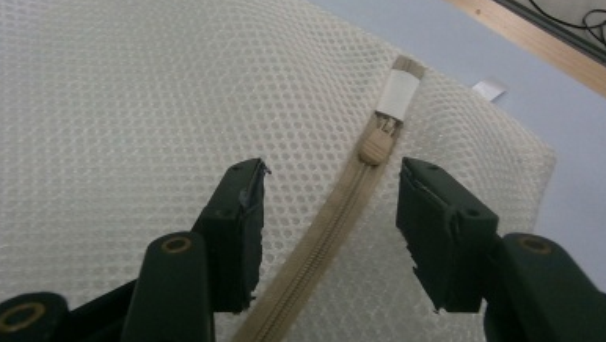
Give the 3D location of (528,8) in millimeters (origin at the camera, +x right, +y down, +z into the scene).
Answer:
(774, -559, 1155)

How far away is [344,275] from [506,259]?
0.06 metres

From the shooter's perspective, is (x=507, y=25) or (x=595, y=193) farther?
(x=507, y=25)

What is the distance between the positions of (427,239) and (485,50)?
5.61 inches

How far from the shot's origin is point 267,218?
0.330 feet

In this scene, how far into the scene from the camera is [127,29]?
0.14 m

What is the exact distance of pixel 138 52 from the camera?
5.28 inches

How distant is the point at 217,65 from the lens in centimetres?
13.6

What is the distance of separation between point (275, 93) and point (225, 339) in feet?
0.29

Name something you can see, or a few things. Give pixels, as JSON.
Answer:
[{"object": "zipper band", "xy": [316, 253]}]

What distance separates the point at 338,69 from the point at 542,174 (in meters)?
0.10

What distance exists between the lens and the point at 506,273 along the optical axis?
62 mm

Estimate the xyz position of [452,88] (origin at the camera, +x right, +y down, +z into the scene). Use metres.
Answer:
(0.067, -0.037, 0.152)

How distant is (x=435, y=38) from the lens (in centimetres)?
17.6

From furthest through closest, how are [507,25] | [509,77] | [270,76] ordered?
[507,25], [509,77], [270,76]

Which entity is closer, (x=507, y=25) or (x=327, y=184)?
(x=327, y=184)

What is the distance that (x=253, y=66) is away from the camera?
0.14 m

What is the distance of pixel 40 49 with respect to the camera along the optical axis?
126 millimetres
